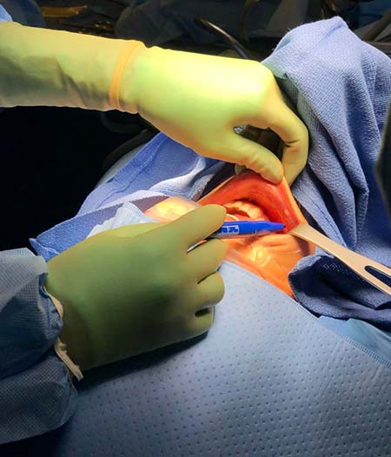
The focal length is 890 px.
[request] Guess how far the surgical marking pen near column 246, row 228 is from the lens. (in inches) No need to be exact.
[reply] About 26 inches.
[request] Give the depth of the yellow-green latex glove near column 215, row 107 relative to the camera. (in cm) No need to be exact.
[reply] About 67 centimeters.
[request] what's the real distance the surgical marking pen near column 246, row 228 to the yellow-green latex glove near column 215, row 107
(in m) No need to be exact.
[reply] About 0.10 meters.
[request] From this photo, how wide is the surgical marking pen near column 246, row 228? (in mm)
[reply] About 12 millimeters.
